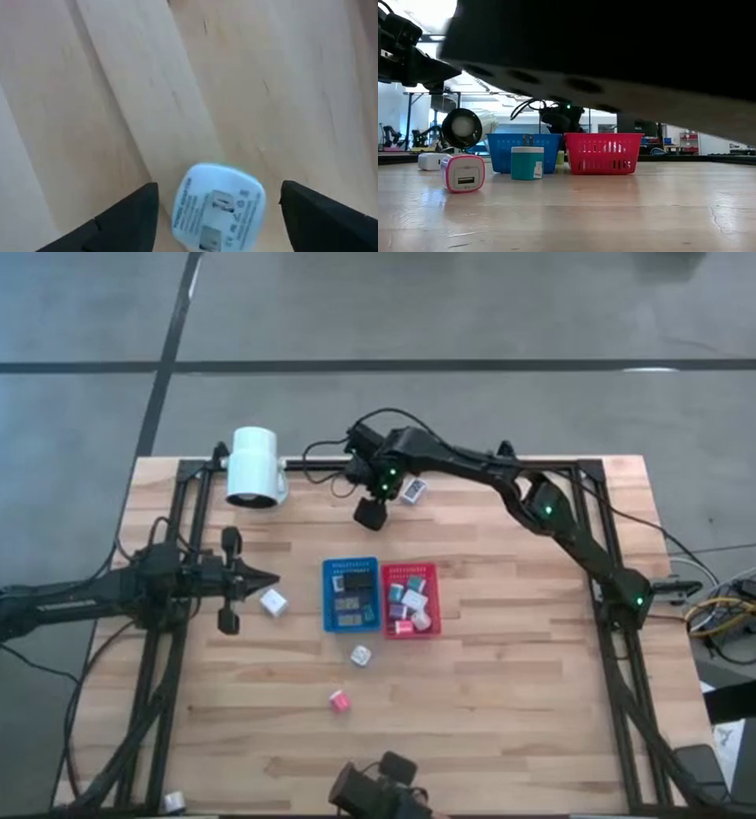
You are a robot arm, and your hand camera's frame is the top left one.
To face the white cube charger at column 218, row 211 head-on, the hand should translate 0.1 inches left and 0.2 inches down.
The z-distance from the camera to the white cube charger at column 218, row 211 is 4.3 inches.
